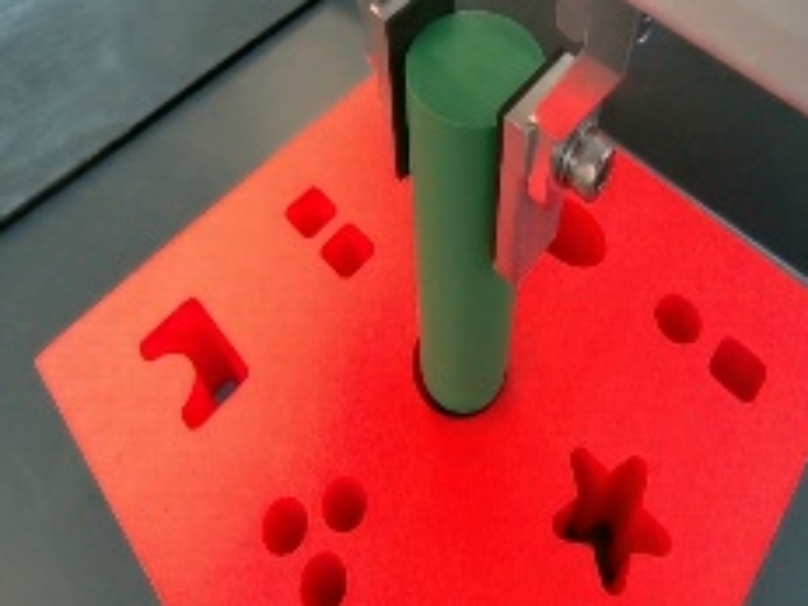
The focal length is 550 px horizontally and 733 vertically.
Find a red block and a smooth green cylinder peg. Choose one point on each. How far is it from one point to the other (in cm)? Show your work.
Red block: pixel (337, 555), depth: about 17.3 cm
Smooth green cylinder peg: pixel (463, 71), depth: about 12.5 cm
Offset across the image: about 10.6 cm
Depth offset = 17.3 - 12.5 = 4.8 cm
Total distance = sqrt(offset across the image^2 + depth offset^2) = sqrt(10.6^2 + 4.8^2) = 11.6 cm
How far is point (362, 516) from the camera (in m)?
0.194
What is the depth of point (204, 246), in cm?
23.0
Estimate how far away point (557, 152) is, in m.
0.108
